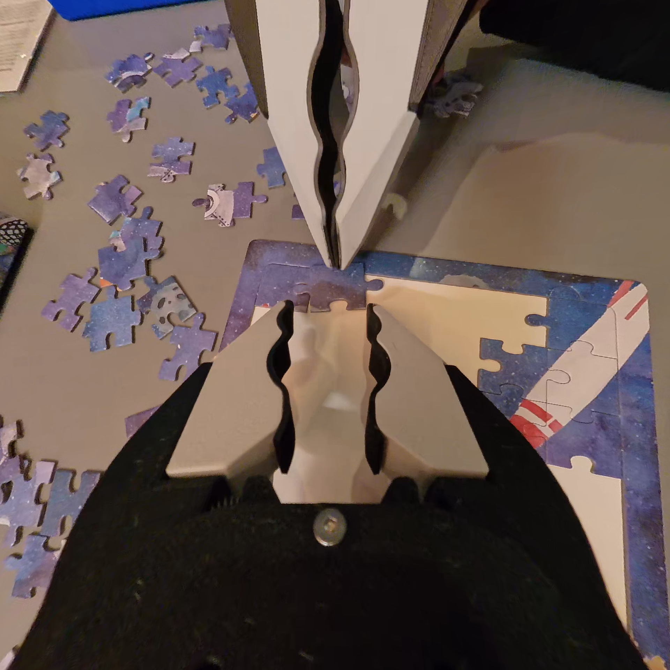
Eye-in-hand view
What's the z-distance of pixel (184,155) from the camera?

20.0 cm

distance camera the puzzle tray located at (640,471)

12.5 cm

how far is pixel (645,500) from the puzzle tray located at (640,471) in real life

1.2 cm

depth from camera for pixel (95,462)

15.4 cm

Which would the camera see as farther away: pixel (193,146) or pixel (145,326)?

pixel (193,146)

